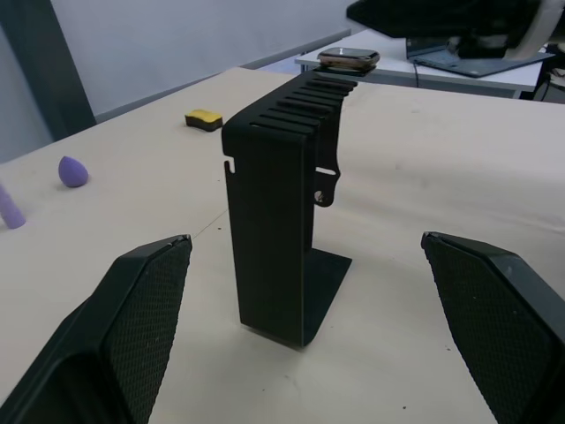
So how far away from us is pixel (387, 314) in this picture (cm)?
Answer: The depth is 27.6 cm.
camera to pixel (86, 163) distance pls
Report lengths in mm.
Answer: 523 mm from the camera.
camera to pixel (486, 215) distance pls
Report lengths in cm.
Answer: Close to 37.4 cm.
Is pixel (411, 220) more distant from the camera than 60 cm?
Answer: No
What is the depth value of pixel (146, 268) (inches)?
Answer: Around 2.9 in.
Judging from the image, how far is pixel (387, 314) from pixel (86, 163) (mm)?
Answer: 480 mm
